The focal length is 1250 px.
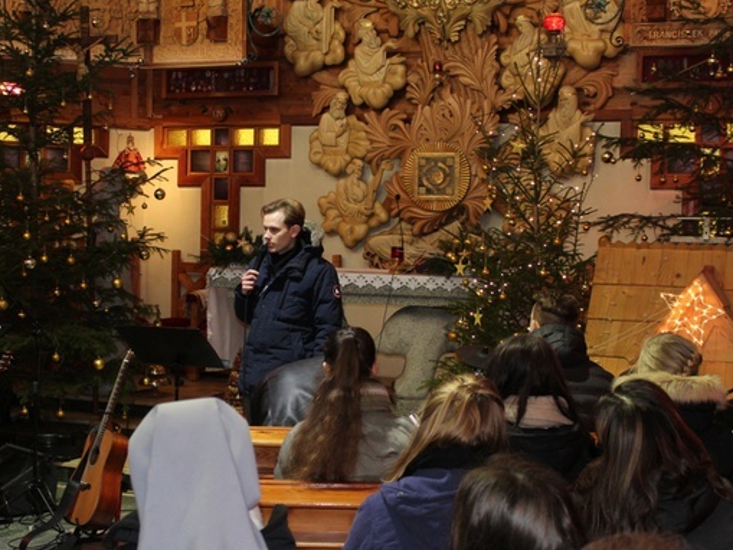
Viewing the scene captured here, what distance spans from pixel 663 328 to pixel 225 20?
580cm

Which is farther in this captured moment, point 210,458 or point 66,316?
point 66,316

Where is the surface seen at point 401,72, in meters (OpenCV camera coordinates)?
(0.34, -1.99, 12.42)

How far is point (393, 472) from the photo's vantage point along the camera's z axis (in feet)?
13.2

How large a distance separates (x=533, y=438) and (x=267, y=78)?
8.81m

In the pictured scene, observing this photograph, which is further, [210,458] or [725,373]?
[725,373]

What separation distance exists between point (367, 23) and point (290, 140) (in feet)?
4.67

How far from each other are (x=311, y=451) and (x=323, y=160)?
807 cm

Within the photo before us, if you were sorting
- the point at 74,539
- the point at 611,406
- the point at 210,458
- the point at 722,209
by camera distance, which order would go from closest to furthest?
the point at 210,458 → the point at 611,406 → the point at 74,539 → the point at 722,209

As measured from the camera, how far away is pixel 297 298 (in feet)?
22.5

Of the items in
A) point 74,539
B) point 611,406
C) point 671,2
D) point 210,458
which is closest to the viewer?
point 210,458

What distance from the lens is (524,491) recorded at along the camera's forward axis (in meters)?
2.46

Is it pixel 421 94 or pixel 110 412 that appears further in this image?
pixel 421 94

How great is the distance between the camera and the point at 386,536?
3.81 m

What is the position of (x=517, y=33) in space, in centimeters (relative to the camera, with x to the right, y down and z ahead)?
(145, -232, 1218)

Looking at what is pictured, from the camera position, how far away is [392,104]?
12625 millimetres

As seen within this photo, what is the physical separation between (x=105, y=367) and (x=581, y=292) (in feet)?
12.2

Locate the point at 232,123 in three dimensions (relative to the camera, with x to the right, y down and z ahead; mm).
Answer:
(-1392, -1579, 12998)

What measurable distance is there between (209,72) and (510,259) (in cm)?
485

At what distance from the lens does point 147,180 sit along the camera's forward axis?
1023 cm

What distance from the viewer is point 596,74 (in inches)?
466

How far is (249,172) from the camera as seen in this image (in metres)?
13.0

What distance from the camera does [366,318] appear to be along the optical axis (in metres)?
11.1
